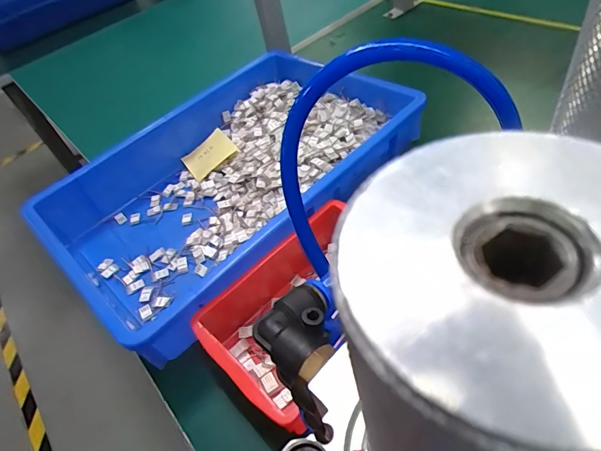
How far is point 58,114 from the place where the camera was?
53.39 inches

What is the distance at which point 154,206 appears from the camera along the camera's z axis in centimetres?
56.7

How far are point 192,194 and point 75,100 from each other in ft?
3.247

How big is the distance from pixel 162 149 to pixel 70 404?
1.092m

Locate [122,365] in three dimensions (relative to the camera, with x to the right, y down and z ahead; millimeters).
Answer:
(-579, 455, 1328)

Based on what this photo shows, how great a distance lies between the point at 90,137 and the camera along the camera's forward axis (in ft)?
4.904

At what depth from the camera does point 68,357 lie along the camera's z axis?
4.382ft

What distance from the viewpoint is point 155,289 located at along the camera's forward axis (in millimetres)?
470

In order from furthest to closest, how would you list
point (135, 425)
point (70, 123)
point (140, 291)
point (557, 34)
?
point (70, 123) → point (135, 425) → point (557, 34) → point (140, 291)

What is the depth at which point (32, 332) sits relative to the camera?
140.5 cm

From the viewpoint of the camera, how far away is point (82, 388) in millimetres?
1309

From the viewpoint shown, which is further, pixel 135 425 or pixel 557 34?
pixel 135 425

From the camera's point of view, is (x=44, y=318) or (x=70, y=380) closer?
(x=70, y=380)

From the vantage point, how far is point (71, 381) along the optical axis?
4.308 ft

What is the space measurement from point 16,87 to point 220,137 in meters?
0.791

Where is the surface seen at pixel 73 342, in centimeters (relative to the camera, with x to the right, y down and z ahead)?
(-75.0, 38.8, 135.1)

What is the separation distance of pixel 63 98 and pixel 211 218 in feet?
3.465

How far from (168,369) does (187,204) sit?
23.8 centimetres

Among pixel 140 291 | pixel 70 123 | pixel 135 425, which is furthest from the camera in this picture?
pixel 70 123

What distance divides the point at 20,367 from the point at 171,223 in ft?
3.762

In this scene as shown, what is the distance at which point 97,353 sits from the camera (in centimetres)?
133.5

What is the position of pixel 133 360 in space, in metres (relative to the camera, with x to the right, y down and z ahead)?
(-0.541, 0.438, 1.324)
